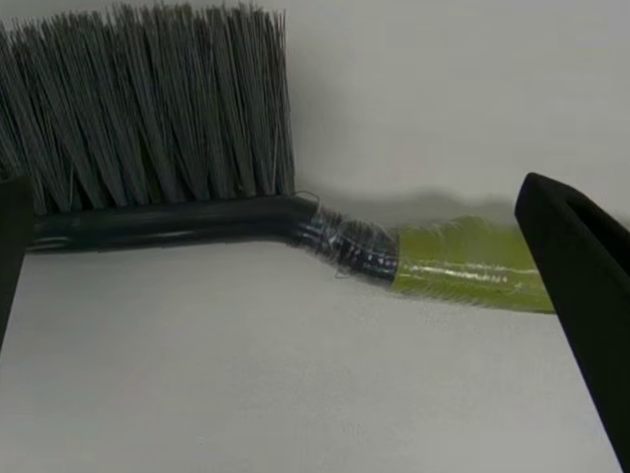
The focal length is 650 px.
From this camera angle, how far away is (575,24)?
0.239 m

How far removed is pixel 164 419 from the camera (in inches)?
9.16

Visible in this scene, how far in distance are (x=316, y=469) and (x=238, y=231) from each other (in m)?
0.098

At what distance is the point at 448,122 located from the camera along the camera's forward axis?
9.34 inches

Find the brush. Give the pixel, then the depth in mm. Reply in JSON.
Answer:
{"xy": [145, 157], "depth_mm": 192}

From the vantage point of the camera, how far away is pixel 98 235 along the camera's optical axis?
189 millimetres

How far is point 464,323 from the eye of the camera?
0.785ft

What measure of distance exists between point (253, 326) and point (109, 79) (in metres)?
0.102

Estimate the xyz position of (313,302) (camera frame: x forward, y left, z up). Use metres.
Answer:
(0.236, 0.001, -0.024)

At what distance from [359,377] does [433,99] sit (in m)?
0.104

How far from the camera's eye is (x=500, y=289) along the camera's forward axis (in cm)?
21.1

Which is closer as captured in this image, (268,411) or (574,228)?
(574,228)

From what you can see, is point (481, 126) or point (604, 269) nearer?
point (604, 269)

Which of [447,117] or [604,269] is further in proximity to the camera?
[447,117]

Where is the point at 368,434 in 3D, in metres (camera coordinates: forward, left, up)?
(0.238, -0.018, -0.072)

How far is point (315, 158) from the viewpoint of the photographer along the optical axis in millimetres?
234

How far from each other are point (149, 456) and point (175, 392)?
0.026 meters

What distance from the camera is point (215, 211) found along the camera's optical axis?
0.193 metres
